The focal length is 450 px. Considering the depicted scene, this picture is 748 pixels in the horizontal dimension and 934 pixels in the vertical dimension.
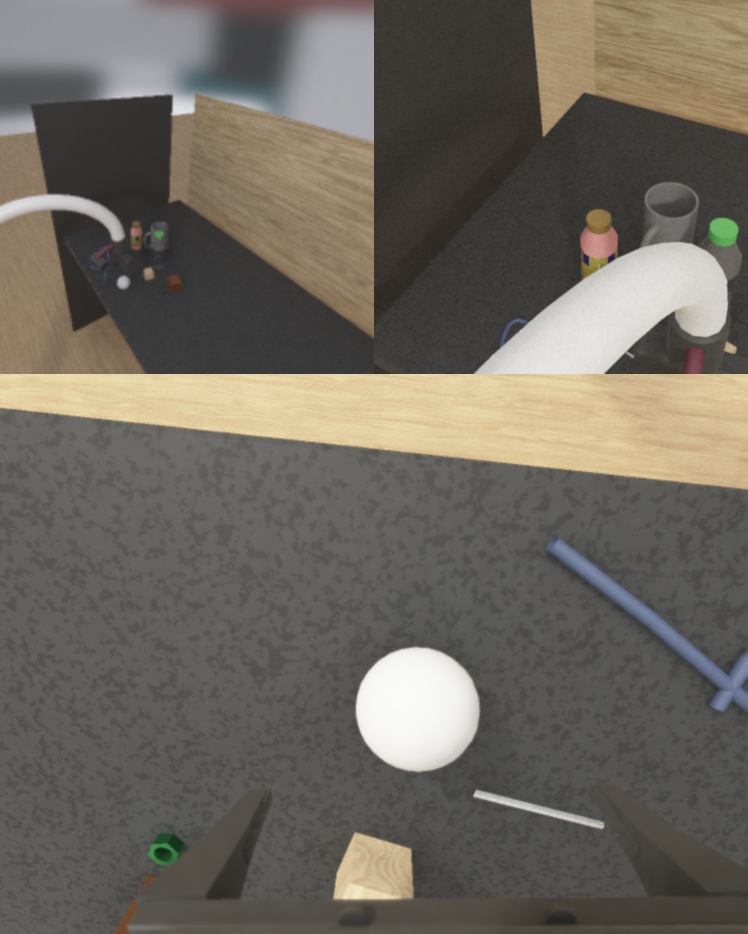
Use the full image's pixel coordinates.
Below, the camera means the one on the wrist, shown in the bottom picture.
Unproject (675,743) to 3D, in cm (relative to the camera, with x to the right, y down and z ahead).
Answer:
(12.4, 3.7, 18.6)

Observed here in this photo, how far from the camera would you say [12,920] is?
243 mm

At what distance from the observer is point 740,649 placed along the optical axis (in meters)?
0.169

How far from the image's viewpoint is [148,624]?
0.174m

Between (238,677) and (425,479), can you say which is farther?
(238,677)

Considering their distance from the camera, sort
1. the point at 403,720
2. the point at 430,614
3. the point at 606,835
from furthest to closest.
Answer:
the point at 606,835 > the point at 430,614 > the point at 403,720

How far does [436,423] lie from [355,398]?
149 millimetres

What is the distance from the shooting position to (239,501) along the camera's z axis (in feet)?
0.510

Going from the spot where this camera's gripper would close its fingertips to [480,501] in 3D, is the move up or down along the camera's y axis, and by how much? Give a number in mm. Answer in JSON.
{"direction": "up", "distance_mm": 89}

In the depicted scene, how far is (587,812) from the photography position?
0.660 feet

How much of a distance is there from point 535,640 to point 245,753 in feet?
0.420

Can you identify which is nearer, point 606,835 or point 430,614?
point 430,614

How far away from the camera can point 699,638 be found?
0.168 meters

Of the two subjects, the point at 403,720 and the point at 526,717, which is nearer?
the point at 403,720

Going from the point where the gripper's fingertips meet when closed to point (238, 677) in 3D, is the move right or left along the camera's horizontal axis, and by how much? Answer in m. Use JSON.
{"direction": "left", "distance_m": 0.070}

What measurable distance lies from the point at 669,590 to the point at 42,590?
0.231 m

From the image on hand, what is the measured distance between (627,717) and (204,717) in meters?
0.173

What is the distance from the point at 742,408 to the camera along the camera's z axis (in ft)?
2.559

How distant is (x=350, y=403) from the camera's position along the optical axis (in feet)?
2.623

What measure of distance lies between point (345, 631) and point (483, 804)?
10.0 centimetres

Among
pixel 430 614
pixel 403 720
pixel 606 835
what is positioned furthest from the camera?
pixel 606 835

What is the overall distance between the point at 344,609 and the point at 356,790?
83mm

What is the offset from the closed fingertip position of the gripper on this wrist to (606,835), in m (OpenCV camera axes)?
(0.090, 0.045, 0.082)

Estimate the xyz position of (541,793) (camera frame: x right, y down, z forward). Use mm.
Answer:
(73, 61, 198)

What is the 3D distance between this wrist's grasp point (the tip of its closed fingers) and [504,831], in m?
0.104

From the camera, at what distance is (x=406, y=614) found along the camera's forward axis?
169mm

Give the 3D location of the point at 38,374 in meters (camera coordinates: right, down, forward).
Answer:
(-0.592, -0.495, 0.800)
